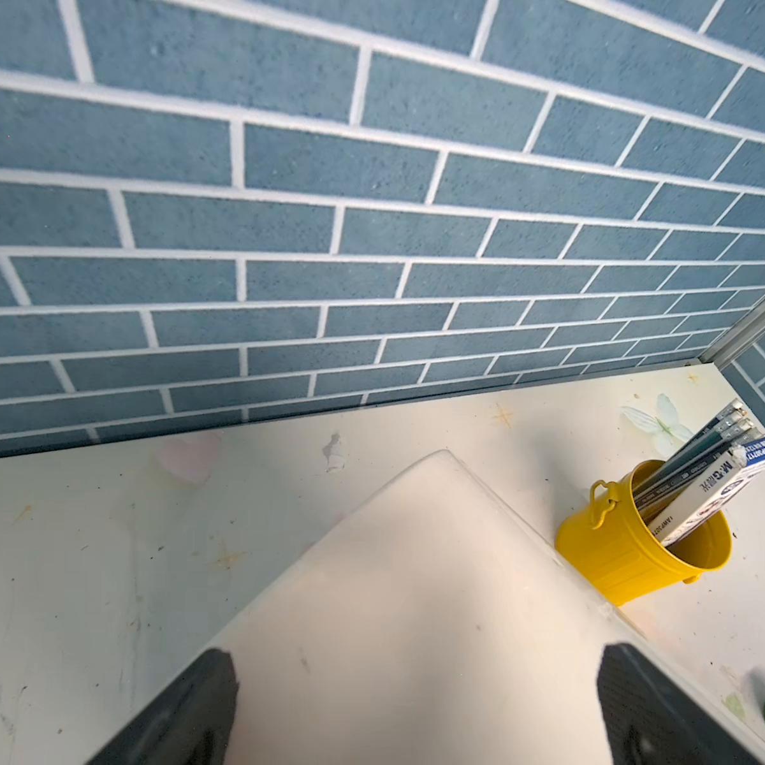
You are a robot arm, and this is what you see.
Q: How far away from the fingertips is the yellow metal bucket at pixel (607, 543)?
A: 33.0 cm
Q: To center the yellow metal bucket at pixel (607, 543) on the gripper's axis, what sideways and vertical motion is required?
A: right 16.7 cm / down 17.9 cm
